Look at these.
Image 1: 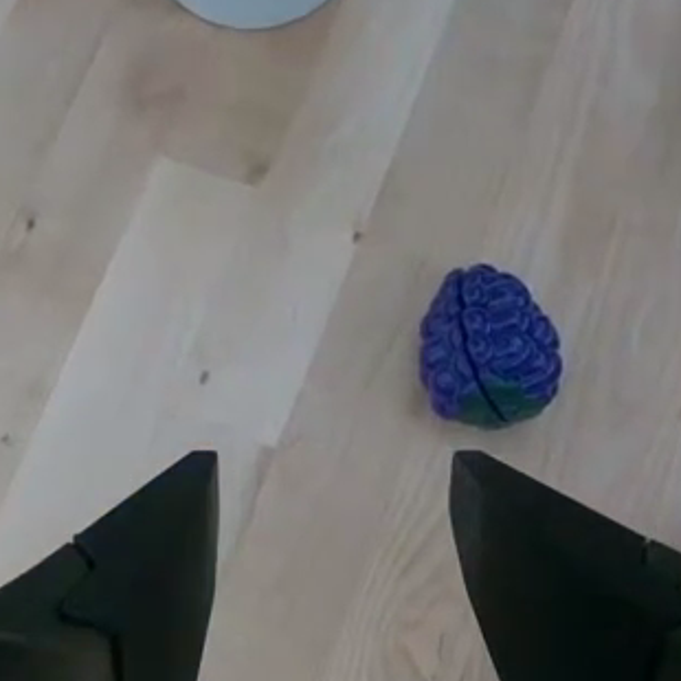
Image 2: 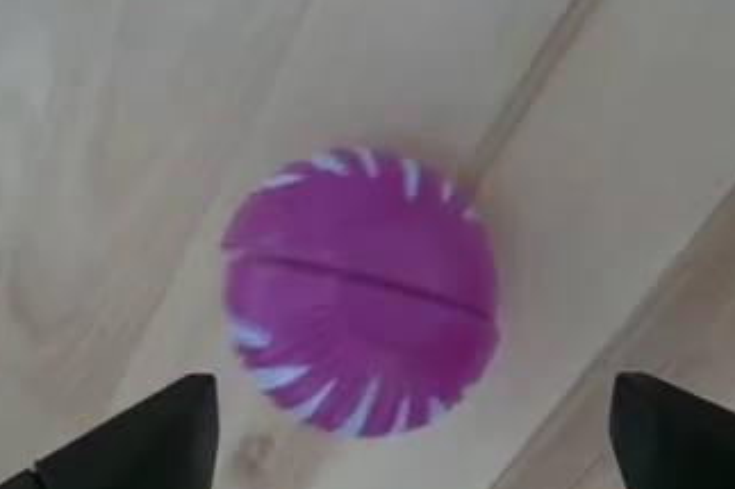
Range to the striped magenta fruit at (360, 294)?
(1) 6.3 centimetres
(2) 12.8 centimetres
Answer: (2) 12.8 centimetres
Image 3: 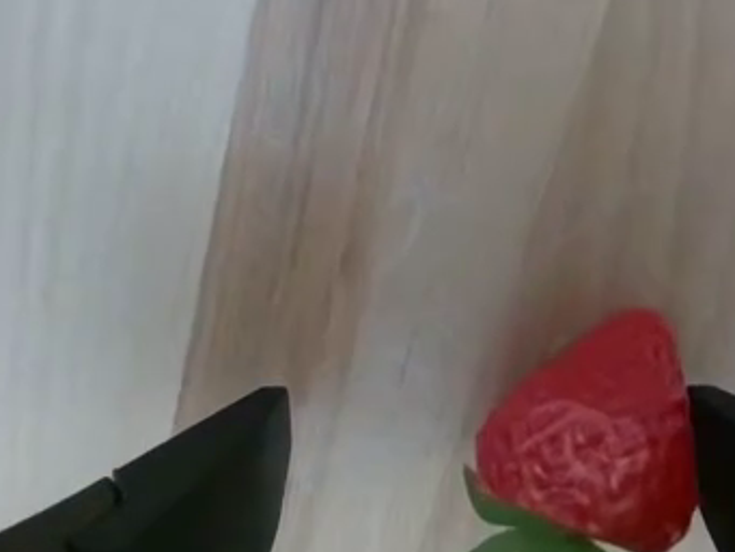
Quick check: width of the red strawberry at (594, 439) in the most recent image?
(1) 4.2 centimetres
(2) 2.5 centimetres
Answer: (2) 2.5 centimetres
